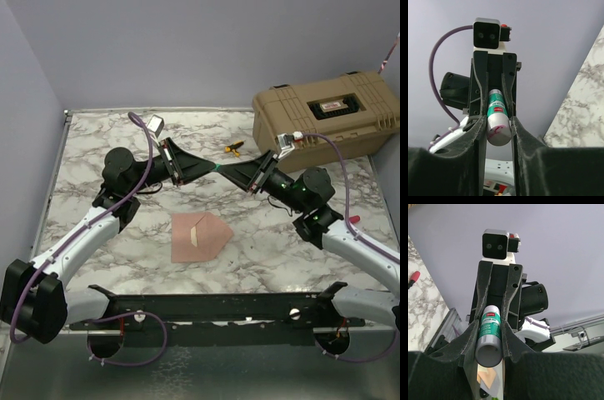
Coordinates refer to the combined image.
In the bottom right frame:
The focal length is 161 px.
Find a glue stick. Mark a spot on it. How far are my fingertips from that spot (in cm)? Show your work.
Where the fingertips would meet: pixel (490, 324), depth: about 14.9 cm
Glue stick: pixel (489, 337), depth: about 10.4 cm
Ahead = object depth - fingertip depth = 10.4 - 14.9 = -4.5 cm
Right of the fingertips: about 0.1 cm
Down from the fingertips: about 0.3 cm
Total distance = sqrt(ahead^2 + right^2 + down^2) = sqrt((-4.5)^2 + 0.1^2 + 0.3^2) = 4.5 cm
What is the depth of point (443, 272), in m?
0.765
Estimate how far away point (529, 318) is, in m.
0.474
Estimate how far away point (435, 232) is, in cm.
68.4
